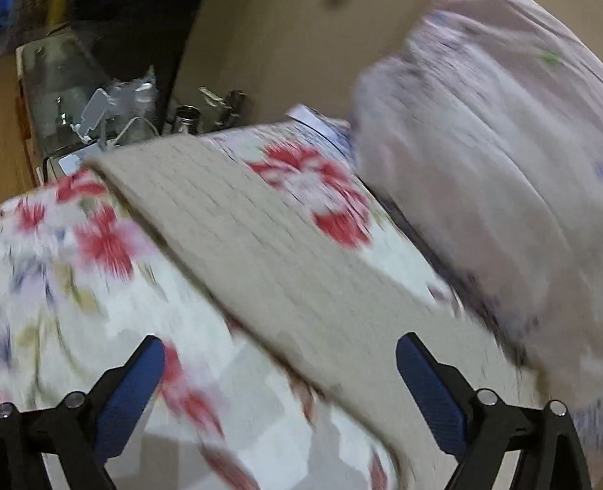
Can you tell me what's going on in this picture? Two dark gripper fingers with blue pads hover over a flower-patterned cloth with a plain grey-beige piece of fabric lying across it, next to a bulky whitish bundle.
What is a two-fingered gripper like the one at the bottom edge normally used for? It is used to grasp, hold and move objects.
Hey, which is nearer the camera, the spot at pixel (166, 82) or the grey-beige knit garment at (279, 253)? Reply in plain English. Between the spot at pixel (166, 82) and the grey-beige knit garment at (279, 253), the lens is nearest to the grey-beige knit garment at (279, 253).
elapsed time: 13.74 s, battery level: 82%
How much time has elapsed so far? The elapsed time is 13.74 s.
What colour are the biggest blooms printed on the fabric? Red and pink
